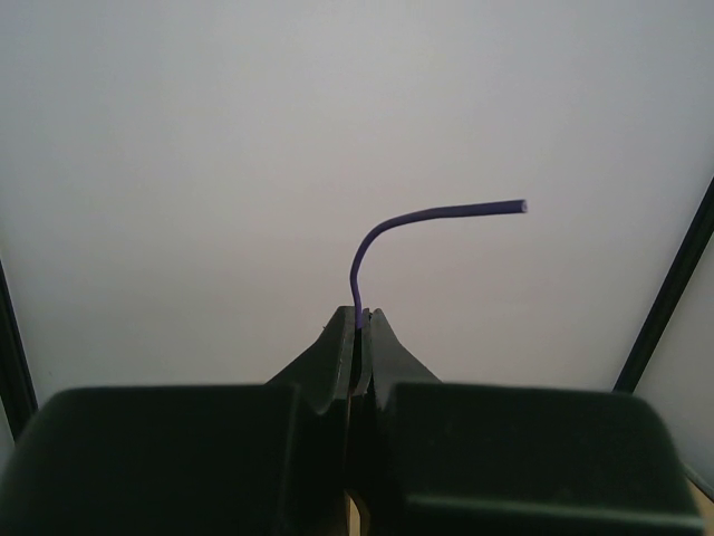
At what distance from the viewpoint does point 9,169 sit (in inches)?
20.85

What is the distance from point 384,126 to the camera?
2.031ft

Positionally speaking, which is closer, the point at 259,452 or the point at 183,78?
the point at 259,452

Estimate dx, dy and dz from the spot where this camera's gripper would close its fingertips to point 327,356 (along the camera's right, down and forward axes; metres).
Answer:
(0.000, 0.001, -0.053)

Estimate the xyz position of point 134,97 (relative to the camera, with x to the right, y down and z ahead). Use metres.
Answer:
(-0.272, -0.209, 0.528)

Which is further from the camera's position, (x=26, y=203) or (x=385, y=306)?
(x=385, y=306)

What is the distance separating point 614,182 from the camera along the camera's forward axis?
76.7cm

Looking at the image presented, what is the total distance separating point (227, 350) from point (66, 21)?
1.598 ft

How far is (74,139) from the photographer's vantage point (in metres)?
0.532

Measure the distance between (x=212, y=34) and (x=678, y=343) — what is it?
1053 millimetres

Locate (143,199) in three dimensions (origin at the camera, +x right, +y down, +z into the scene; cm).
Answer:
(-28.8, -9.4, 58.3)

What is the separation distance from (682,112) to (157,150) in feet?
2.752

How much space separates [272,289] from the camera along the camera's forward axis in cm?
69.3

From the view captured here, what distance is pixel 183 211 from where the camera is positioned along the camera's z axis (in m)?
0.604

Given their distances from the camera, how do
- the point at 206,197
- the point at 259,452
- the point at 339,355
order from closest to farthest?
1. the point at 259,452
2. the point at 339,355
3. the point at 206,197

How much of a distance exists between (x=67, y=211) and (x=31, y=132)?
0.102 metres

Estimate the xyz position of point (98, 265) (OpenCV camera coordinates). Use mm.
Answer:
(-363, -6, 608)

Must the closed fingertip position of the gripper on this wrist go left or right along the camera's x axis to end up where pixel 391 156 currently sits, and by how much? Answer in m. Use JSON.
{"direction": "right", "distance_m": 0.056}

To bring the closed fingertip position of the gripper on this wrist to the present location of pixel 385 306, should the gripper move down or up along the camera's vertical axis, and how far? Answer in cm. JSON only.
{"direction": "down", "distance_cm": 4.7}

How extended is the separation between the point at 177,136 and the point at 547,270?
0.666 metres

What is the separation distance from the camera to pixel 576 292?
86.3 centimetres

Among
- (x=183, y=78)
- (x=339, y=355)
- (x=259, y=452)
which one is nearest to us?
(x=259, y=452)

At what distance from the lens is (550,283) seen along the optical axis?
2.738ft

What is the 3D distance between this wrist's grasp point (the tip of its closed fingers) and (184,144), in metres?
0.503

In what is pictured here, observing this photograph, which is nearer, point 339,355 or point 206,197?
point 339,355

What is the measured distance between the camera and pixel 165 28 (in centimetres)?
50.5

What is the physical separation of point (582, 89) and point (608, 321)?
1.653ft
